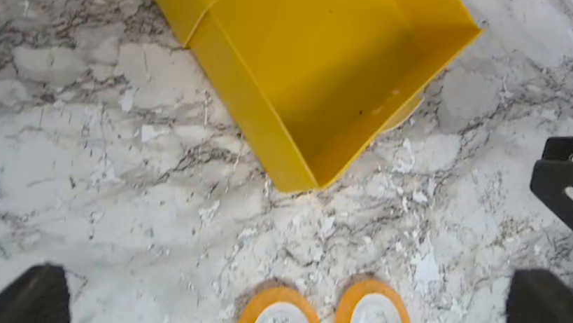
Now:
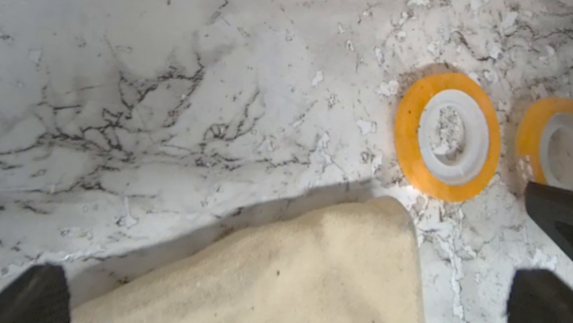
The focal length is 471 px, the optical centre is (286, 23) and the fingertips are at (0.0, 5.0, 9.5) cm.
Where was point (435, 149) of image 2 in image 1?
out of view
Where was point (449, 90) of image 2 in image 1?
[274, 303]
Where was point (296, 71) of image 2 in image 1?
[147, 321]
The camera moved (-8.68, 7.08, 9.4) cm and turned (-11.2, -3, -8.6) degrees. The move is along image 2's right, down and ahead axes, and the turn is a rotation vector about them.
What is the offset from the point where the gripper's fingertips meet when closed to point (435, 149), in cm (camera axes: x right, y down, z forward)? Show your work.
Same point in image 1: out of view, so can't triangulate
Estimated depth ≈ 22.0 cm
Right of the camera ≈ 6.9 cm
Down from the camera ≈ 5.5 cm
From the fingertips = (right, down, depth) - fingertips = (6.9, 5.5, 22.0) - (0.0, 5.0, 9.5) = (6.9, 0.5, 12.5) cm
Would closing now pinch that exact spot? no
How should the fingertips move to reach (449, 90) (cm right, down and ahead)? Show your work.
Same point in image 1: (274, 303)
Lens distortion: small
With the camera's turn undone = (274, 303) rotated by (11.2, 3, 8.6) degrees = (267, 187)
Disparity in x = 267 - 449 = -182 px
Pixels from centre = 267 - 286 = -19 px
Depth = (focal length · move right - pixels from centre · move ahead) / disparity = (471 · (-8.68) - (-19) · 9.4) / (-182) = (-4088.28 - (-178.6)) / (-182) = -3909.68 / (-182) = 21.5 cm
Right of the camera ≈ 7.4 cm
Down from the camera ≈ 2.9 cm
From the fingertips = (right, down, depth) - fingertips = (7.4, 2.9, 21.5) - (0.0, 5.0, 9.5) = (7.4, -2.1, 12.0) cm
Would closing now pinch that exact spot? no
